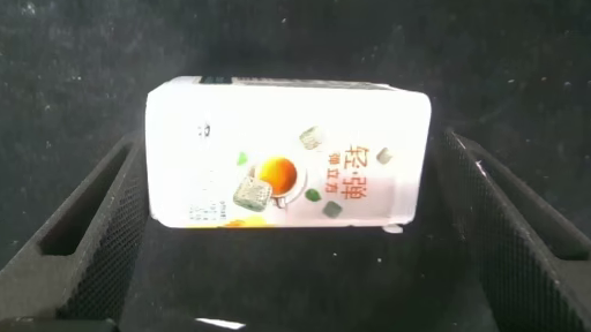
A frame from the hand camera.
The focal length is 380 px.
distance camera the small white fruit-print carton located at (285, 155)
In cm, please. Close to 10.3 cm.
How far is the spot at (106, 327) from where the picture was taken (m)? Depth: 0.060 m.
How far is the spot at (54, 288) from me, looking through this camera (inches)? Approximately 2.7 in.
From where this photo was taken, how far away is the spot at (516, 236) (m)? The spot at (516, 236) sits about 0.089 m away.
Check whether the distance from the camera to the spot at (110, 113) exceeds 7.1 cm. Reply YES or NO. YES
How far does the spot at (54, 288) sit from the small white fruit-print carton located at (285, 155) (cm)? About 6.1 cm.
